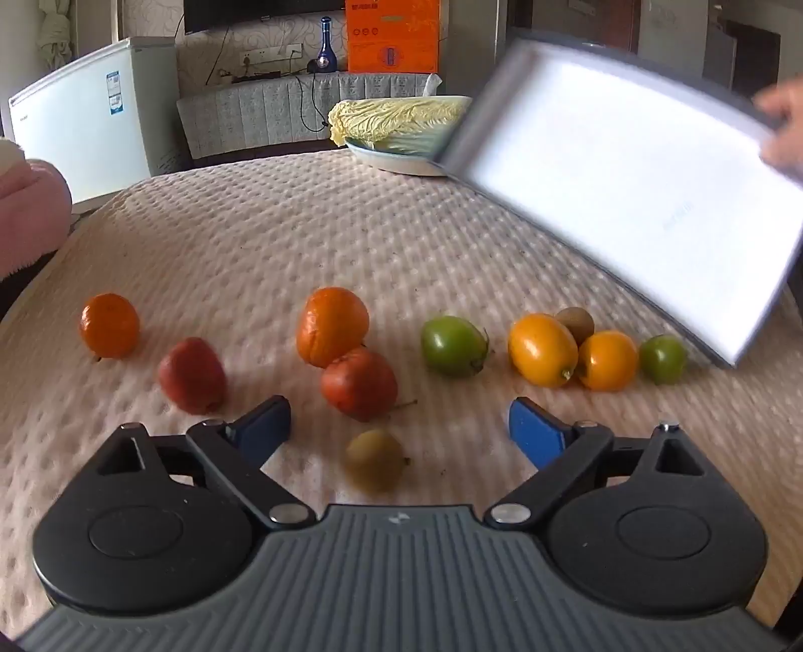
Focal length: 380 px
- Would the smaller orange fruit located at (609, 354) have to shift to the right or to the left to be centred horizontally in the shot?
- Left
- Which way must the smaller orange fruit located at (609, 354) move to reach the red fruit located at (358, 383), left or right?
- Left
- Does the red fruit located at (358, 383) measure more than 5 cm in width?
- No
